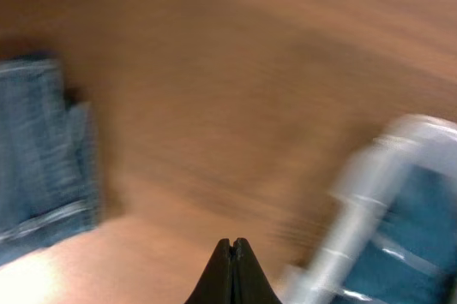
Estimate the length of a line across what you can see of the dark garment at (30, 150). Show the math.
Physical size ≈ 24.0 cm
Edges: (30, 56), (30, 251)
Size in pixels = 251 − 56 = 195 px
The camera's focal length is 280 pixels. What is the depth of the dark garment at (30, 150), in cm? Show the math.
Distance from the camera = focal length × physical size / size in pixels = 280 × 24.0 / 195 = 34.5 cm
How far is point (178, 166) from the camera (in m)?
0.373
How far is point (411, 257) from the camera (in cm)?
34.0
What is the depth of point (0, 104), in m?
0.319
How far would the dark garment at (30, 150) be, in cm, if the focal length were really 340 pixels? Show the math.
Distance from the camera = focal length × physical size / size in pixels = 340 × 24.0 / 195 = 41.8 cm
